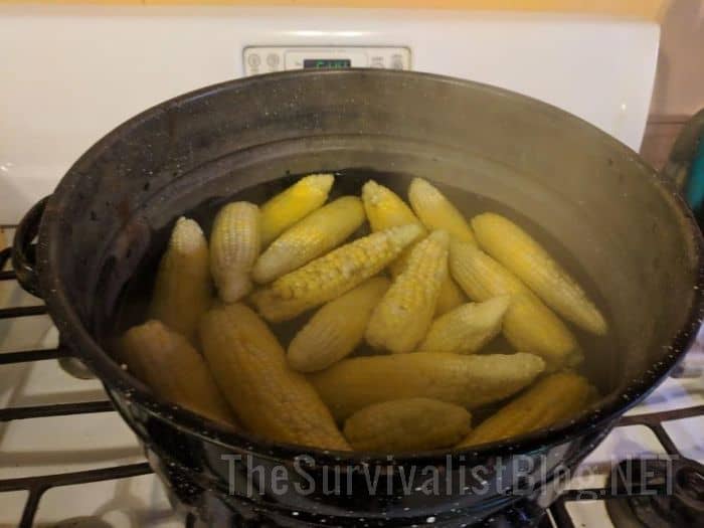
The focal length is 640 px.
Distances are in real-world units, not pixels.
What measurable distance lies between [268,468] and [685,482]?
0.38 meters

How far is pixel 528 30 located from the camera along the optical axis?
2.27 ft

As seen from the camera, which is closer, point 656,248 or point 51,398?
point 656,248

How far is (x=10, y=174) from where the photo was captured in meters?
0.71

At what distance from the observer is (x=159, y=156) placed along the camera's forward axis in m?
0.56

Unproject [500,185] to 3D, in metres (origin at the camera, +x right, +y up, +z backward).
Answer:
(0.15, 0.08, -0.65)

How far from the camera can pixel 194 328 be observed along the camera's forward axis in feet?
1.76

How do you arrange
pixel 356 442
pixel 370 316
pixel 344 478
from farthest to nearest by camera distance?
1. pixel 370 316
2. pixel 356 442
3. pixel 344 478

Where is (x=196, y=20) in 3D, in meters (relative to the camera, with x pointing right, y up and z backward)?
(-0.16, 0.25, -0.66)

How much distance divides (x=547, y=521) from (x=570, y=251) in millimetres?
249

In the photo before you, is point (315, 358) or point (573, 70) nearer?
point (315, 358)

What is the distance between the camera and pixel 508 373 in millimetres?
480

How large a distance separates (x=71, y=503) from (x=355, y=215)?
0.36 m

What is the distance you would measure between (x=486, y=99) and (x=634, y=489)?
0.36 m

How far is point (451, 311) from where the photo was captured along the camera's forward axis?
557mm

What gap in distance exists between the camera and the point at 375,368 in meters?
0.49

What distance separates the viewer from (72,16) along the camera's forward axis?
64 cm

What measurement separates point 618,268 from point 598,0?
0.36m

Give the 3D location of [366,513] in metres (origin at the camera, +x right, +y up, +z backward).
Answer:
(0.01, -0.14, -0.36)

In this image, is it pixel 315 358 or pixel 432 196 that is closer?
pixel 315 358

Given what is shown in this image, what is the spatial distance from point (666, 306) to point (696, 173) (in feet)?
1.12

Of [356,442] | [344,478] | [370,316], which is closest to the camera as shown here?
[344,478]

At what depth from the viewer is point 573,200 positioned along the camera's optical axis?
60cm
